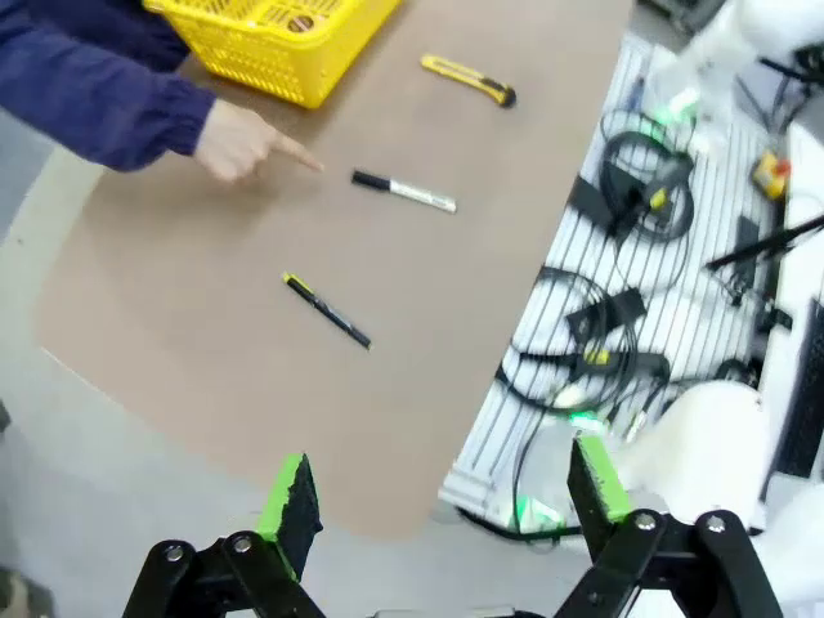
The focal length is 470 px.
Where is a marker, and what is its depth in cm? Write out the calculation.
Location: (290, 280)
Opposite edges: (284, 274), (369, 346)
Size in the image = √((369 − 284)² + (346 − 274)²) = 111 px
True size ≈ 13.1 cm
Depth = focal length × true size / size in the image = 470 × 13.1 / 111 = 55.5 cm
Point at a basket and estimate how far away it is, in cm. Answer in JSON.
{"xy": [287, 48], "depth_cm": 39.4}
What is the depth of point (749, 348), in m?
0.764
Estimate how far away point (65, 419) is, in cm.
124.0
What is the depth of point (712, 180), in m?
0.804
